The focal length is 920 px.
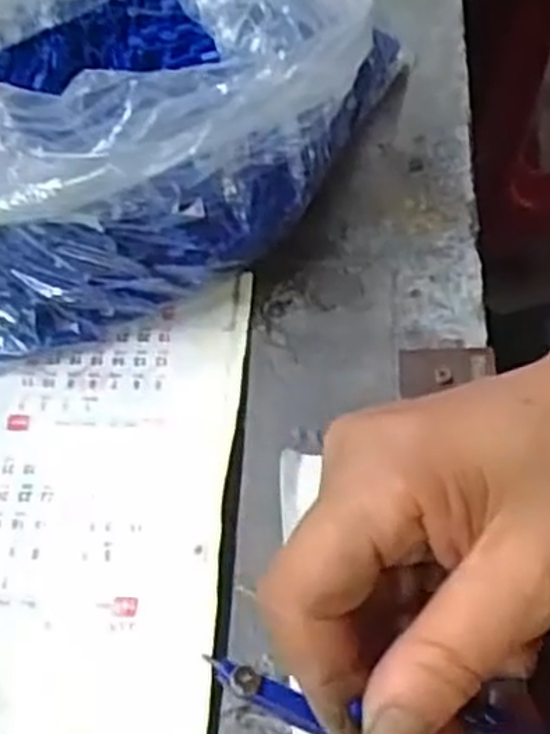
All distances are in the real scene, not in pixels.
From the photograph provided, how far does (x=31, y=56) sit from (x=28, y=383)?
0.151 metres

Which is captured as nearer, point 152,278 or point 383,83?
point 152,278

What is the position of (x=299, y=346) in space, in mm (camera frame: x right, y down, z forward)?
(10, -8, 371)

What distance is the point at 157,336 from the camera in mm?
380

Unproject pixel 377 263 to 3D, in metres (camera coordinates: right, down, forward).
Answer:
(0.044, -0.044, 0.392)

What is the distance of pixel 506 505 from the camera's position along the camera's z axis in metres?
0.209

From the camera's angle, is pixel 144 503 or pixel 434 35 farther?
pixel 434 35

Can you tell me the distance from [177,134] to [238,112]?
0.024m

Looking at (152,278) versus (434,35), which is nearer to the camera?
(152,278)

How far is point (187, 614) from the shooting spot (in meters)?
0.315

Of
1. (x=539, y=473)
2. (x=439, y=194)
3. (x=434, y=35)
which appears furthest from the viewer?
(x=434, y=35)

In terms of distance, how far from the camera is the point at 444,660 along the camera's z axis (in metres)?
0.209

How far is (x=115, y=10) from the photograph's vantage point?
16.72 inches

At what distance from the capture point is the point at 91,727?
0.301 metres

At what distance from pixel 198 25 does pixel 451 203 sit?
5.44 inches

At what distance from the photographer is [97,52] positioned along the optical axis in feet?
1.386

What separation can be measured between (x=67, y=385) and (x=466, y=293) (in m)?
0.167

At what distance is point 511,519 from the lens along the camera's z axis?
210 millimetres

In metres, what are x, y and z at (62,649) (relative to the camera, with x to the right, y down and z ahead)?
(-0.072, 0.096, 0.316)

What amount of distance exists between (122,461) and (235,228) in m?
0.100

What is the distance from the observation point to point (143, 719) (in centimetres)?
30.1

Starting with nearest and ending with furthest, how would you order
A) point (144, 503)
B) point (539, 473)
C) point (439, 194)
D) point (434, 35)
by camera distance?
1. point (539, 473)
2. point (144, 503)
3. point (439, 194)
4. point (434, 35)
